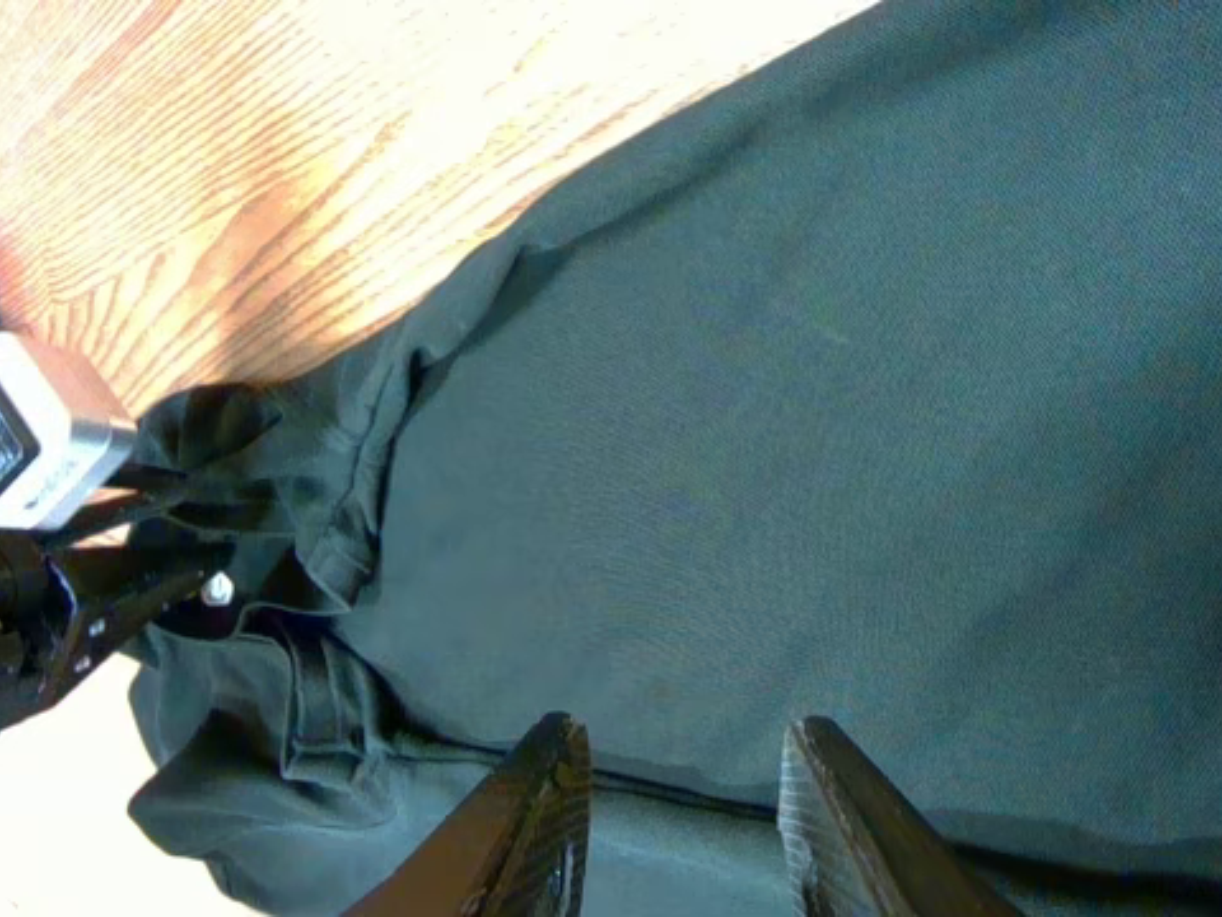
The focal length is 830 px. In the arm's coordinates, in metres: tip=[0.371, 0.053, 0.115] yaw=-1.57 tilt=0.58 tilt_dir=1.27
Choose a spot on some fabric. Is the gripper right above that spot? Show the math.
Fabric: at (935, 424)
Spot straight below the gripper: (963, 491)
Offset right in the picture ≈ -0.008 m
Offset up in the picture ≈ 0.015 m
Picture right, in the arm's axes = (cos(yaw), sin(yaw)) = (cos(-1.57), sin(-1.57)) = (0.001, -1.000)
Picture up, in the arm's axes = (-sin(yaw), cos(yaw)) = (1.000, 0.001)
Move = offset right · picture right + offset up · picture up = -0.008 · (0.001, -1.000) + 0.015 · (1.000, 0.001) = (0.015, 0.008) m
Goal = tip + move = (0.371, 0.053) + (0.015, 0.008) = (0.386, 0.061) m
Distance to move = √(0.015² + 0.008²) = 0.017 m
Lined up (within 0.02 m)? 0.017 < 0.02, so yes
